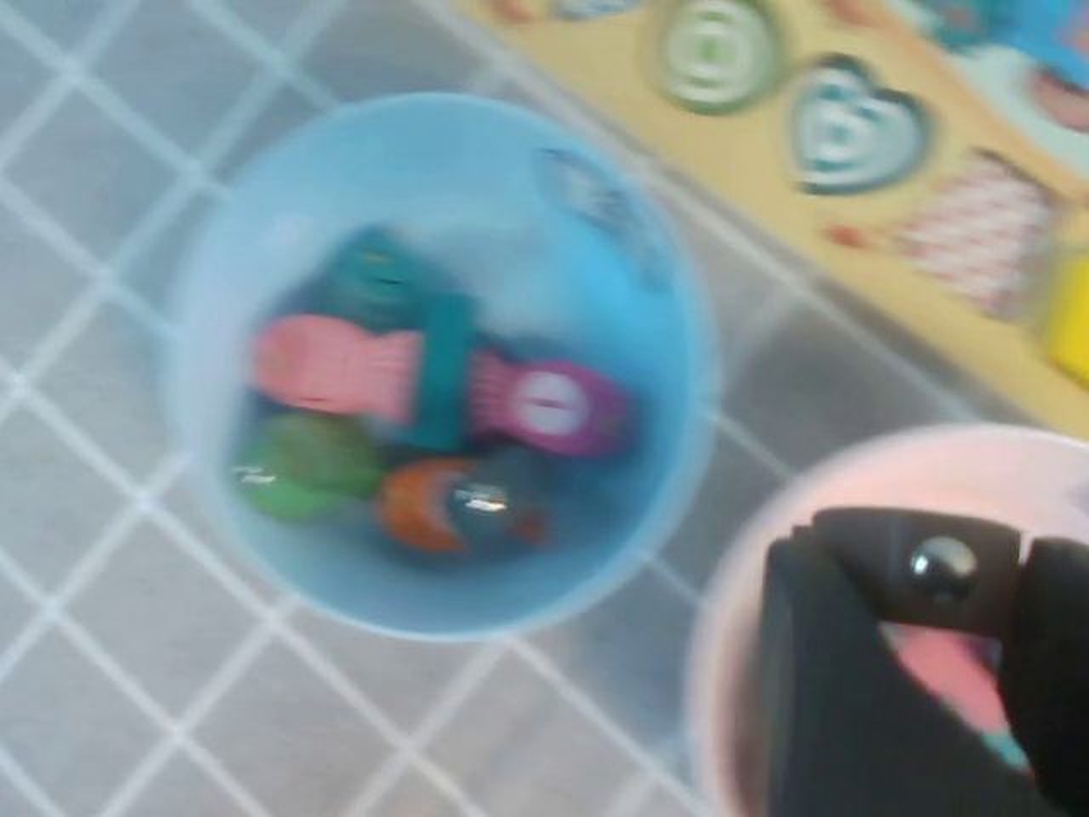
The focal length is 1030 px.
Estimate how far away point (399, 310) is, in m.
0.256
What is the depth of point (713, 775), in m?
0.219
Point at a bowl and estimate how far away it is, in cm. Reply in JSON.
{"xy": [531, 222], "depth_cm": 26.2}
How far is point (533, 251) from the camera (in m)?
0.265
